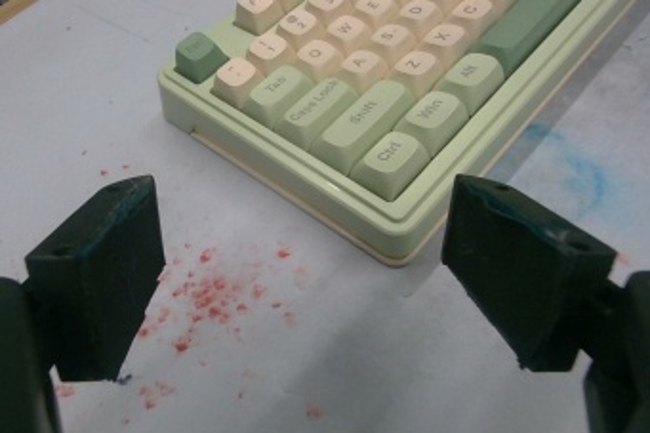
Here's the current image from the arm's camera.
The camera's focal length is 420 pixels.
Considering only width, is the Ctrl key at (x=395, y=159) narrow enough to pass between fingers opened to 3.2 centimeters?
yep
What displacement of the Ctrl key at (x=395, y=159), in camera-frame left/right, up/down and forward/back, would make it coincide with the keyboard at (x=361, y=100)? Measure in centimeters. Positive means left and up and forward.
[0.8, 2.5, 1.8]
